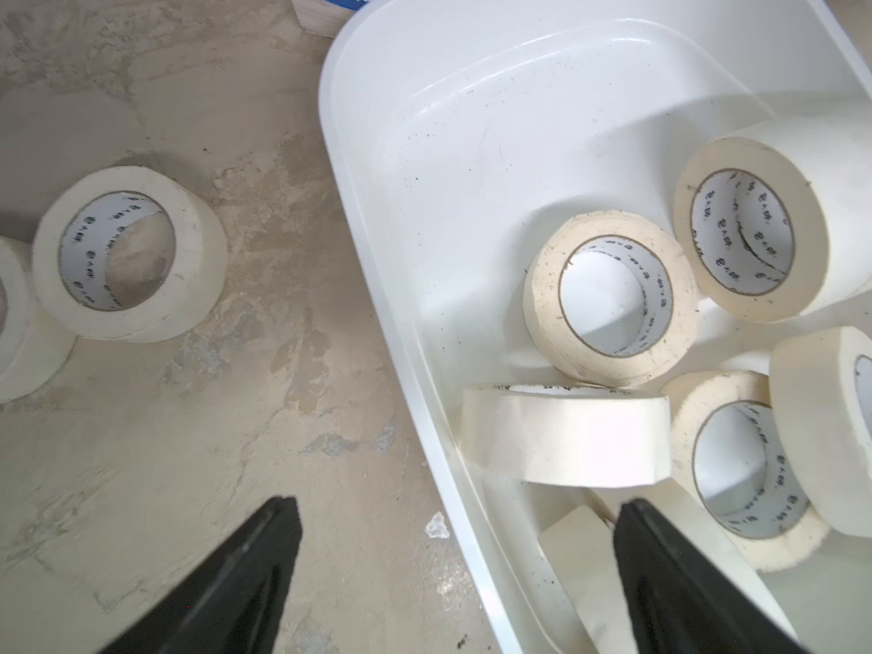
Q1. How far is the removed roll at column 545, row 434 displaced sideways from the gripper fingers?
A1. 3.8 centimetres right

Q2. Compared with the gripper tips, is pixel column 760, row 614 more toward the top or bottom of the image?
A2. bottom

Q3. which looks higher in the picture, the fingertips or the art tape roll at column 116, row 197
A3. the art tape roll at column 116, row 197

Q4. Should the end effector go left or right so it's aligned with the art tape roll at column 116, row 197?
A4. left

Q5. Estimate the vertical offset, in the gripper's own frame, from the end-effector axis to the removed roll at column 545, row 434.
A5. 4.6 centimetres down

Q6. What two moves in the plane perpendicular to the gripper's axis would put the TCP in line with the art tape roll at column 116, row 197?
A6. 24.7 centimetres left, 2.5 centimetres up

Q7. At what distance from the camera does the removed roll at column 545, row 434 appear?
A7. about 18.0 centimetres

